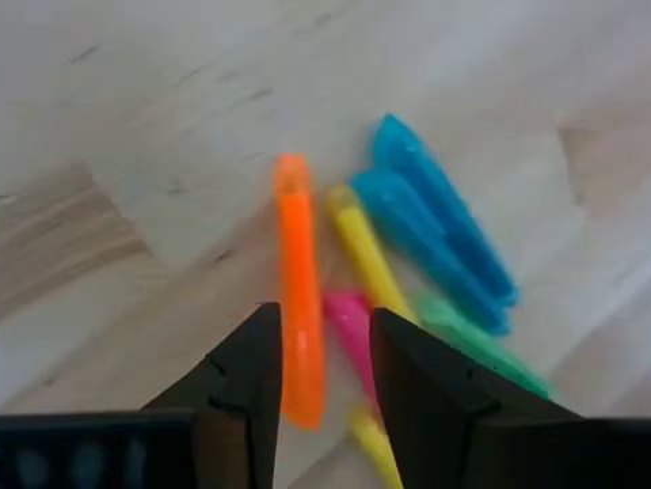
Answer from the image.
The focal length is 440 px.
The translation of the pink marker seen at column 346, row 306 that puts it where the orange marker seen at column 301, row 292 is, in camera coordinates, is 0.6 inches to the left, 0.2 inches up and 0.3 inches back.
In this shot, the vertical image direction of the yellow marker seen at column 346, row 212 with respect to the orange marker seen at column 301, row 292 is up.
